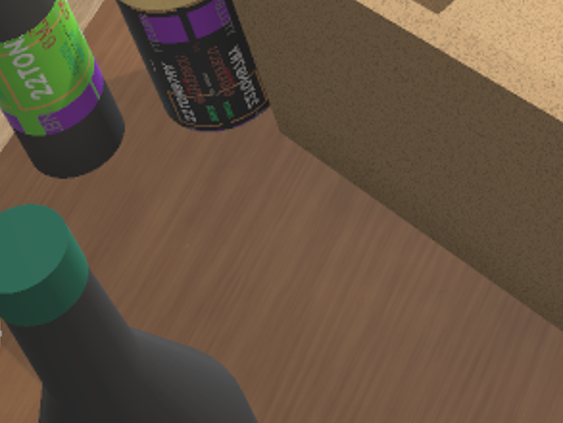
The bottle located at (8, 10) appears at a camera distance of 70.6 cm.
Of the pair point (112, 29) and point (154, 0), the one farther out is point (112, 29).
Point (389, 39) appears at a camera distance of 60.4 cm.
